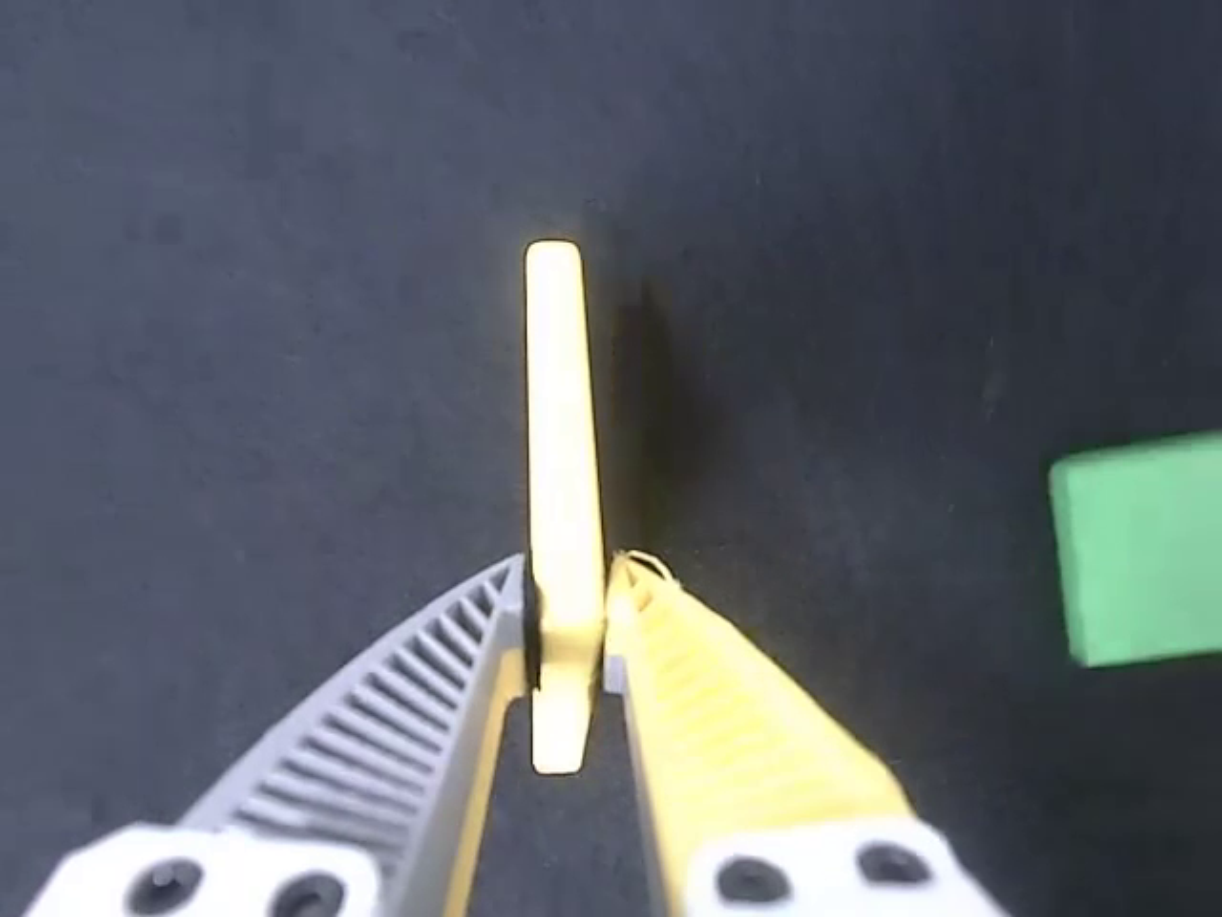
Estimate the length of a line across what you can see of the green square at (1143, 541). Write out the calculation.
Actual size ~ 3.6 cm
Opposite edges: (1133, 446), (1157, 659)
Size in the image = sqrt((1157 - 1133)**2 + (659 - 446)**2) = 214 px
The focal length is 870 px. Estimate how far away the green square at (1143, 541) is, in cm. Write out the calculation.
Depth = focal length * actual size / size in the image = 870 * 3.6 / 214 = 14.6 cm
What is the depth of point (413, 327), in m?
0.162
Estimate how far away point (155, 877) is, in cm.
7.1
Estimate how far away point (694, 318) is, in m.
0.154
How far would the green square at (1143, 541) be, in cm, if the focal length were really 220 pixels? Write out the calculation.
Depth = focal length * actual size / size in the image = 220 * 3.6 / 214 = 3.7 cm
